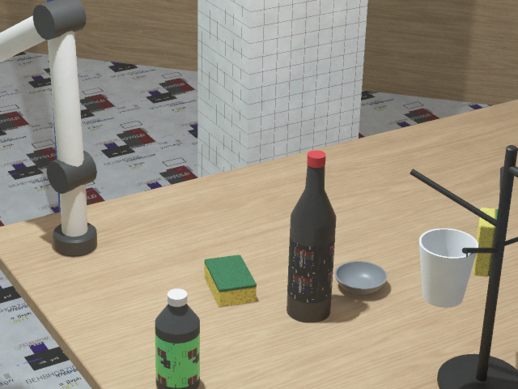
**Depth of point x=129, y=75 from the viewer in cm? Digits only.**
479

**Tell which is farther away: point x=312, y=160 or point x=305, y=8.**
point x=305, y=8

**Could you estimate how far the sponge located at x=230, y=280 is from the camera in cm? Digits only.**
217

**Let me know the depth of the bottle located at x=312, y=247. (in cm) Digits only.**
206

